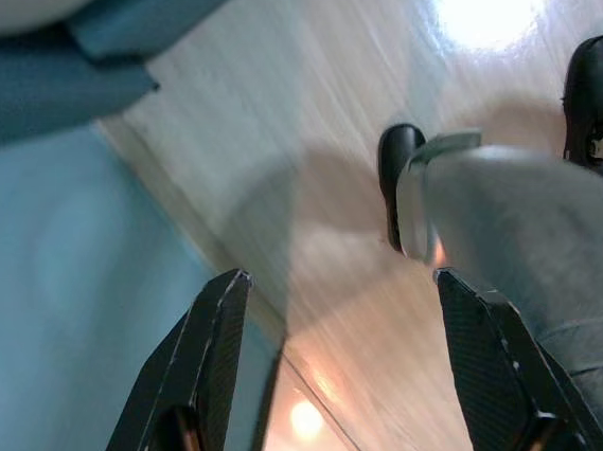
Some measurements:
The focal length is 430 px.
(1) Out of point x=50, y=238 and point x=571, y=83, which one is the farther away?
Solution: Point x=571, y=83 is the farther one.
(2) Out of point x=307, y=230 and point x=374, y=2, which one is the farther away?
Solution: Point x=307, y=230 is the farther one.
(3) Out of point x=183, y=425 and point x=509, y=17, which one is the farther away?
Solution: Point x=509, y=17 is the farther one.
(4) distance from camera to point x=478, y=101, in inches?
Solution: 22.9 in.
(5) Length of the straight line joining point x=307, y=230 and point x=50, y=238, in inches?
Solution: 13.6 in or so.
